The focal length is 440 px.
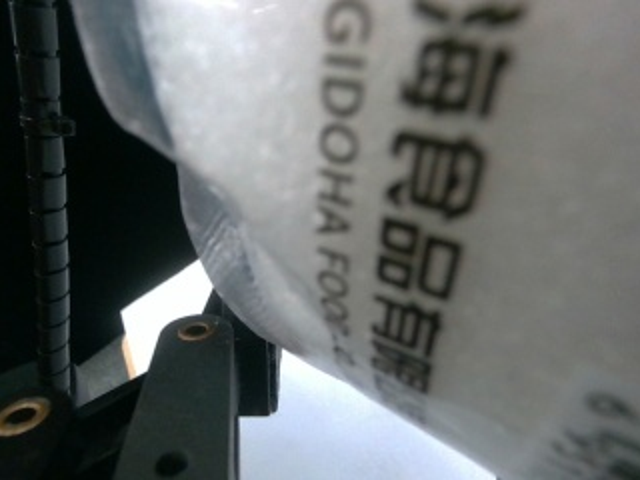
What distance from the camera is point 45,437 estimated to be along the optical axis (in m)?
0.062

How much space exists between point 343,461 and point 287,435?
0.123 ft

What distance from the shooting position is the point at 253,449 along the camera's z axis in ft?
0.809

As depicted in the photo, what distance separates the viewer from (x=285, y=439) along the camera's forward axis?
0.244m

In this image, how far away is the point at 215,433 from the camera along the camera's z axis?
0.203 feet

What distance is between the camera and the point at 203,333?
8.4 centimetres

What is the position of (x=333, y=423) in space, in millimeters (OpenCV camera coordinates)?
(7, 102, 241)

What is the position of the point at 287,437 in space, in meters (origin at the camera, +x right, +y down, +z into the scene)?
(-0.019, 0.111, 0.245)

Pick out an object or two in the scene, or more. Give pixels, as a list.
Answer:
- bag [485,201]

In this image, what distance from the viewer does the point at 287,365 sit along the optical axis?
0.280 m

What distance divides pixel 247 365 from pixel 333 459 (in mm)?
164

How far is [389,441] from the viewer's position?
0.732ft

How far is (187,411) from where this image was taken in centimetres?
6.5
